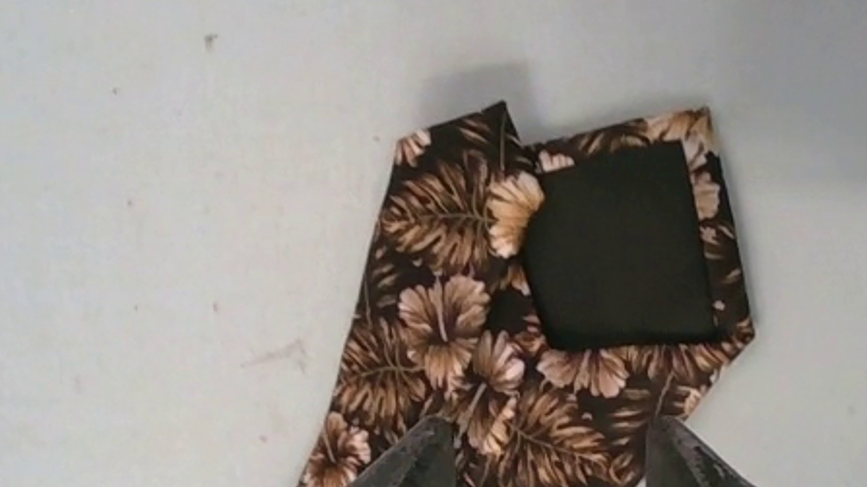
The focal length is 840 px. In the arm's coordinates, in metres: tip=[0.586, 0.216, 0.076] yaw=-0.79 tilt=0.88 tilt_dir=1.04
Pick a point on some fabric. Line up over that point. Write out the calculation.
Fabric: pixel (551, 330)
Spot straight below the gripper: (617, 400)
Gap right in the image: about -0.018 m
Gap up in the image: about 0.016 m
Image right, in the arm's axes = (cos(yaw), sin(yaw)) = (cos(-0.79), sin(-0.79)) = (0.704, -0.710)
Image up, in the arm's axes = (-sin(yaw), cos(yaw)) = (0.710, 0.704)
Move = gap right * image right + gap up * image up = -0.018 * (0.704, -0.710) + 0.016 * (0.710, 0.704) = (-0.001, 0.024) m
New position = tip + move = (0.586, 0.216) + (-0.001, 0.024) = (0.585, 0.240) m
Distance to move = sqrt((-0.001)^2 + 0.024^2) = 0.024 m
Lined up to begin with (within 0.02 m)? 0.024 >= 0.02, so no
